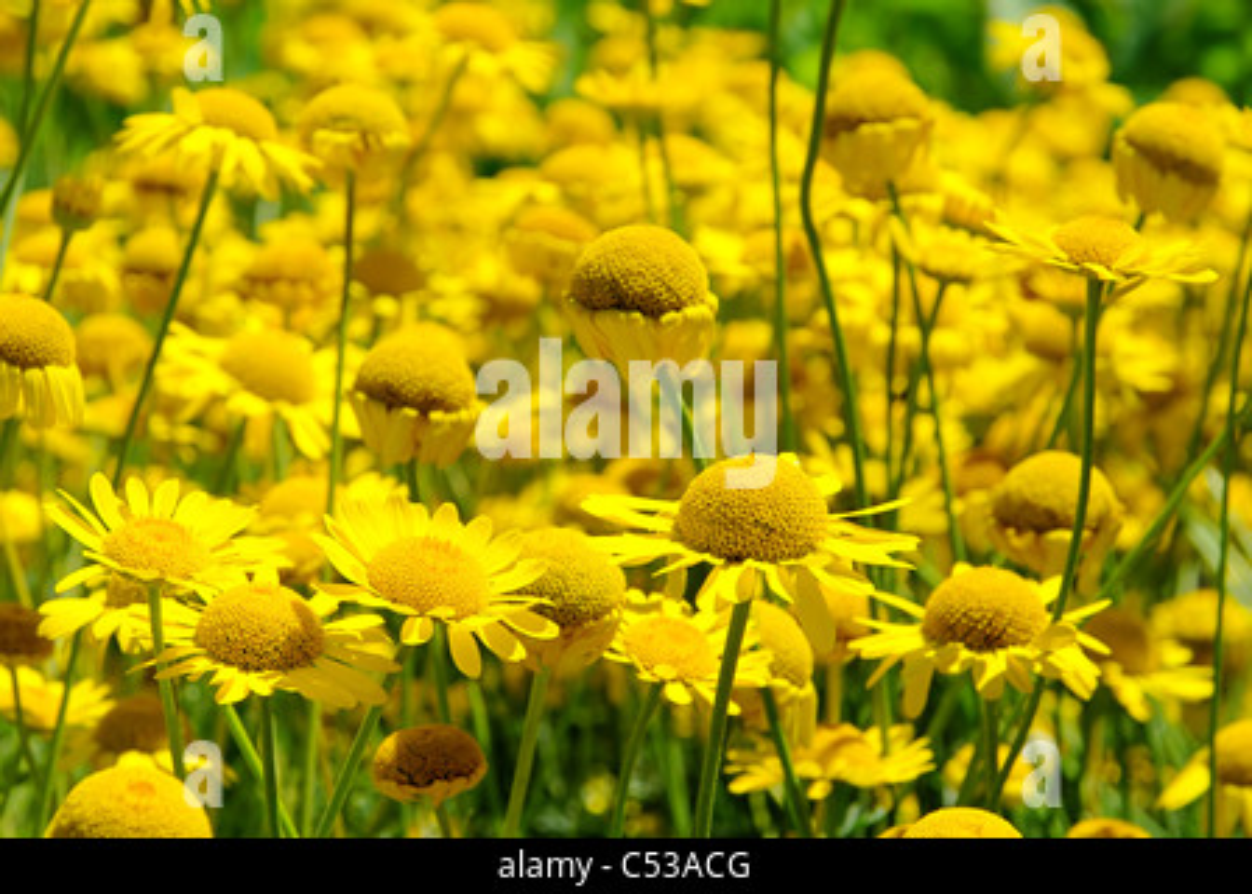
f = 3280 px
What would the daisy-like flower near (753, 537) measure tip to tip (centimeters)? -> A ruler laid along the daisy-like flower near (753, 537) would read about 3.5 centimetres.
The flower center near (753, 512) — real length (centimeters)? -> The span of the flower center near (753, 512) along its longest direction is 1.5 centimetres.
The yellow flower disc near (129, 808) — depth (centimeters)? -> The estimated depth of the yellow flower disc near (129, 808) from the camera is 31.7 centimetres.
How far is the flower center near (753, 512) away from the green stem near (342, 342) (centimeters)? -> The straight-line distance between the flower center near (753, 512) and the green stem near (342, 342) is 10.1 centimetres.
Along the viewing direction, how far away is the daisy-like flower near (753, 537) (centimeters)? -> The camera sees the daisy-like flower near (753, 537) at a depth of 34.2 centimetres.
